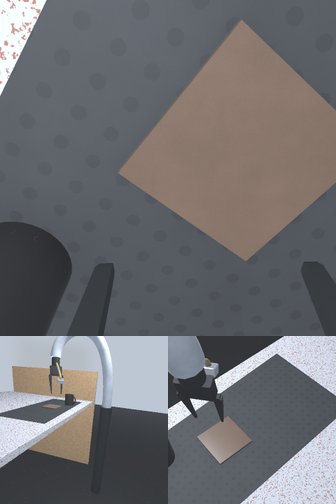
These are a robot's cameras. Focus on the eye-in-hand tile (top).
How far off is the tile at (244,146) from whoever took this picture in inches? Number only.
6.8

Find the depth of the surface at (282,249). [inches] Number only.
8.3

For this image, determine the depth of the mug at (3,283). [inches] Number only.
6.4

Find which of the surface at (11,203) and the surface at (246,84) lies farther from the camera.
surface at (11,203)

